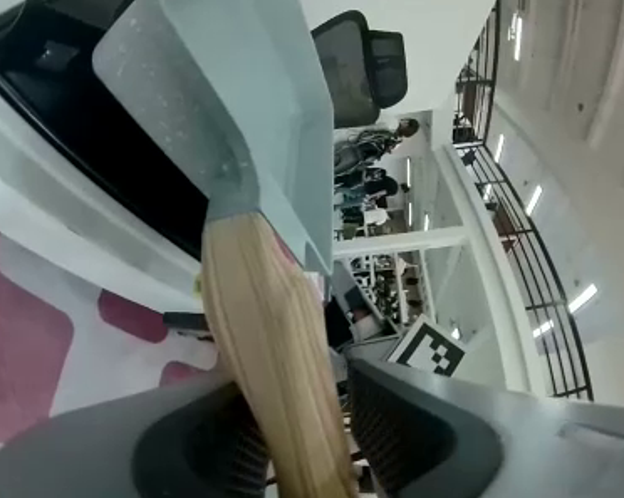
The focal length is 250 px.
- Can you tell me which is farther away, the spot at (539, 158) or the spot at (195, 307)?
- the spot at (539, 158)
- depth from camera for the spot at (403, 81)
(in centimetres)
- It's roughly 98.9 centimetres from the lens.
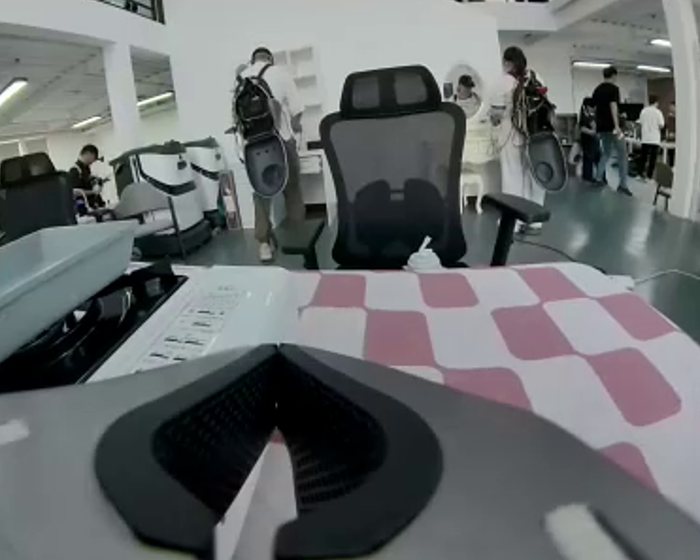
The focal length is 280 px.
- Can you tell me which is farther away, the spot at (425, 321) or the pan at (70, 340)?
- the spot at (425, 321)
- depth from camera for the spot at (472, 119)
(in centimetres)
- It's roughly 271.3 centimetres from the lens.
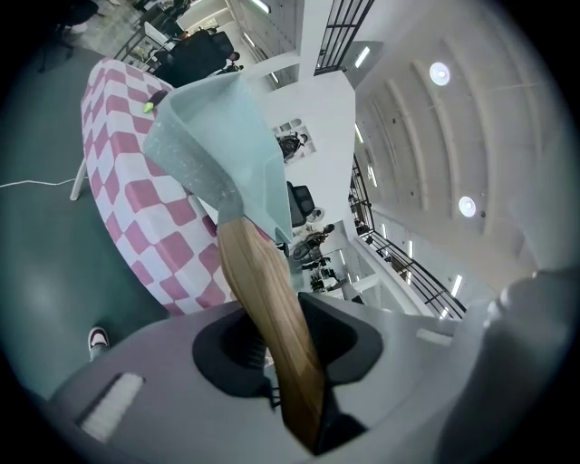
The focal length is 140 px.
- Can you tell me which is farther away, the spot at (386, 124) or the spot at (296, 248)?
- the spot at (386, 124)
- depth from camera for the spot at (404, 182)
(in centimetres)
- It's roughly 529.0 centimetres from the lens.
